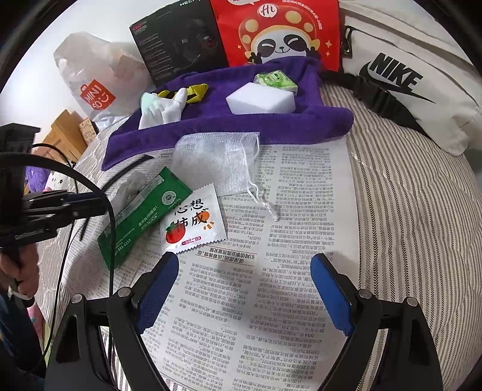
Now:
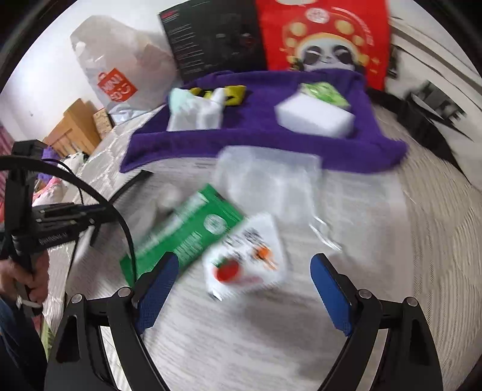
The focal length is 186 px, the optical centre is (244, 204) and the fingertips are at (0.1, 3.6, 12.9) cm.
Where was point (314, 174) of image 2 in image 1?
[254, 149]
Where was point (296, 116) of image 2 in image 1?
[241, 102]
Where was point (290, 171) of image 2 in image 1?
[232, 148]
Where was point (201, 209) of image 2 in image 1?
[159, 187]
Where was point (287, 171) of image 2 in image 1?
[230, 149]
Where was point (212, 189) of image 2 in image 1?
[169, 171]
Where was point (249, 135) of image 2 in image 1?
[200, 123]
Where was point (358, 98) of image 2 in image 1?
[308, 80]
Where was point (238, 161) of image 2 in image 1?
[190, 146]
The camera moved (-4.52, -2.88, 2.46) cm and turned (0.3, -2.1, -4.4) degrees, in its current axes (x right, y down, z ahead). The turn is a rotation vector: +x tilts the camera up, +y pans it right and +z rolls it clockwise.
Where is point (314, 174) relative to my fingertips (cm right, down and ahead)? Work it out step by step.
Match in image 1: (254, 149)
Lens distortion: too large to triangulate
Depth ≈ 16.8 cm
Right of the camera ≈ 6.7 cm
Down from the camera ≈ -2.9 cm
Offset = (right, down, depth) − fingertips = (6.7, -2.9, 16.8) − (0.1, 3.6, 12.9) = (6.6, -6.5, 3.9) cm
Between the fingers? no
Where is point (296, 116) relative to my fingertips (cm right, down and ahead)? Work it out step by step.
Match in image 1: (241, 102)
Lens distortion: too large to triangulate
Depth ≈ 19.0 cm
Right of the camera ≈ 6.0 cm
Down from the camera ≈ -10.1 cm
Offset = (right, down, depth) − fingertips = (6.0, -10.1, 19.0) − (0.1, 3.6, 12.9) = (5.9, -13.7, 6.1) cm
Between the fingers? no
